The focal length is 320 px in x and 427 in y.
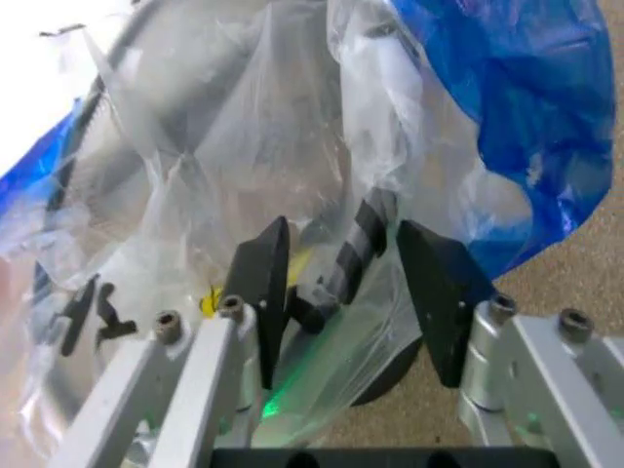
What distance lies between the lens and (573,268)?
30.0cm

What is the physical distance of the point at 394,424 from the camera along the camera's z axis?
0.33 metres

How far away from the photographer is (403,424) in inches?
12.62

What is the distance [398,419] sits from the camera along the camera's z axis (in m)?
0.33

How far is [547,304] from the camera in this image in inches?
11.75

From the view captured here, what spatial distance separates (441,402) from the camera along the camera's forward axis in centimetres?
31.6

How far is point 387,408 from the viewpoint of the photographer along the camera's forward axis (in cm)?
33.3
